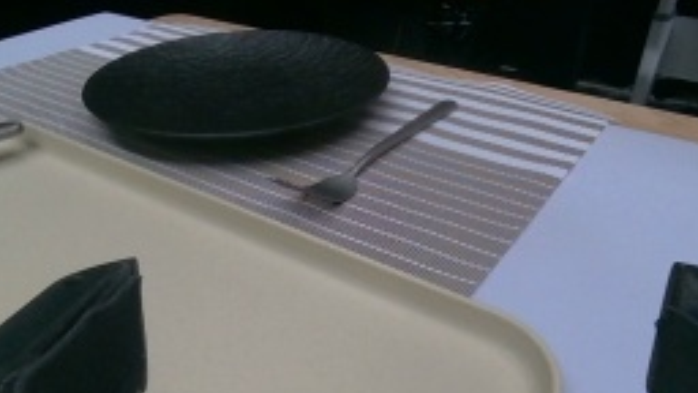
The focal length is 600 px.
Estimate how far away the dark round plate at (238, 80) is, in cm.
39.9
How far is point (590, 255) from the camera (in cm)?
27.4
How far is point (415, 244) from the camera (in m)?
0.282
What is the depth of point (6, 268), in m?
0.267
